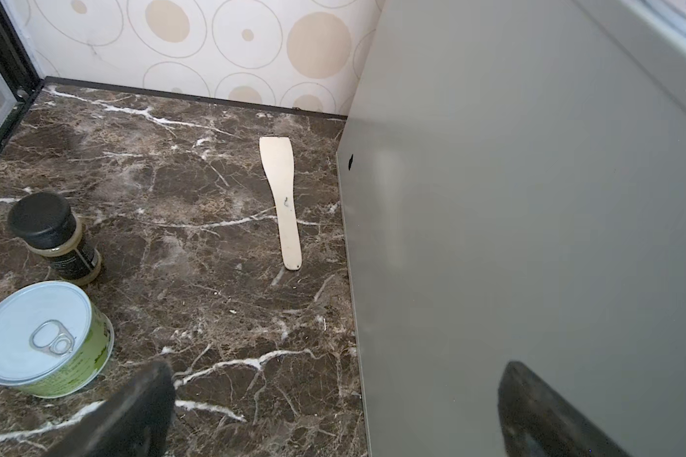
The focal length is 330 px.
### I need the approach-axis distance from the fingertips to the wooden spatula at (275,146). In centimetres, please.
43.0 centimetres.

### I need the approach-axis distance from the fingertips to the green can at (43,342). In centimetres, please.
12.5 centimetres.

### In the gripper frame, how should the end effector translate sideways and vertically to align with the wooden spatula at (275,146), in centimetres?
8.6 centimetres to the left and 7.9 centimetres down.

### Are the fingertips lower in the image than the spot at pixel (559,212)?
Yes.

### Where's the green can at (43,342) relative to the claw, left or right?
Left.

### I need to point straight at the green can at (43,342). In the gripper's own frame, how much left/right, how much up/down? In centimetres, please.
22.8 centimetres to the left and 12.6 centimetres down.

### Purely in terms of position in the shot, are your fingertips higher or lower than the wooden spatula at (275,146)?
Lower.

